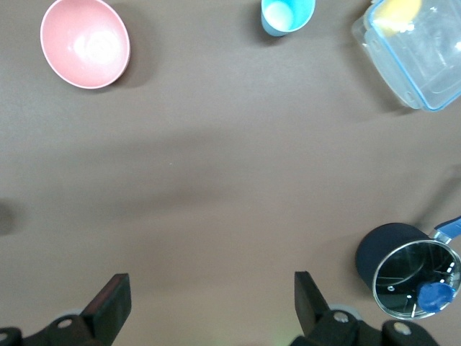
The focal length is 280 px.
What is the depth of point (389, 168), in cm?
54.8
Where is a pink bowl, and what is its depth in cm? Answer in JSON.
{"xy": [83, 35], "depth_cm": 46.1}
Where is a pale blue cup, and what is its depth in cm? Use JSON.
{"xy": [284, 17], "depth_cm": 46.7}
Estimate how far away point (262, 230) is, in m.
0.577
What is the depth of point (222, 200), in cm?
55.7
